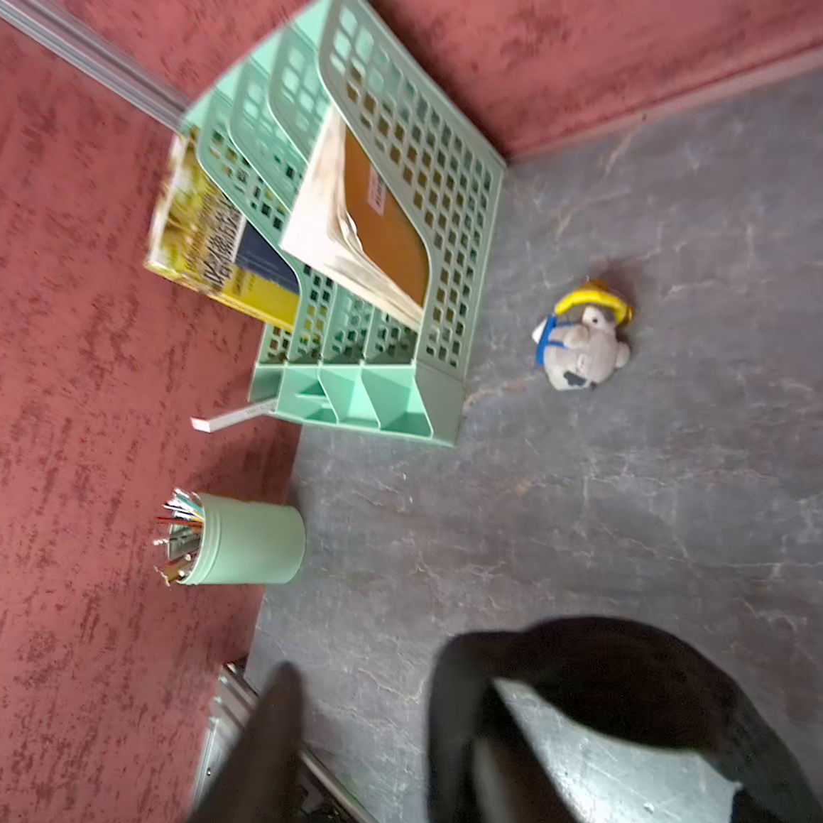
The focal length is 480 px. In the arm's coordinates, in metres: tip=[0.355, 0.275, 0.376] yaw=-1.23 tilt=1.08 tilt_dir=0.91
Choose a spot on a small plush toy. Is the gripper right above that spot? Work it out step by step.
Small plush toy: pixel (581, 350)
Spot straight below the gripper: (743, 643)
Error right in the image ≈ -0.054 m
Error up in the image ≈ 0.210 m
Image right, in the arm's axes = (cos(yaw), sin(yaw)) = (cos(-1.23), sin(-1.23)) = (0.334, -0.942)
Image up, in the arm's axes = (-sin(yaw), cos(yaw)) = (0.942, 0.334)
Move = error right * image right + error up * image up = -0.054 * (0.334, -0.942) + 0.210 * (0.942, 0.334) = (0.180, 0.121) m
Goal = tip + move = (0.355, 0.275) + (0.180, 0.121) = (0.535, 0.396) m
Length of the move = sqrt(0.180^2 + 0.121^2) = 0.217 m
Lined up (within 0.02 m)? 0.217 >= 0.02, so no
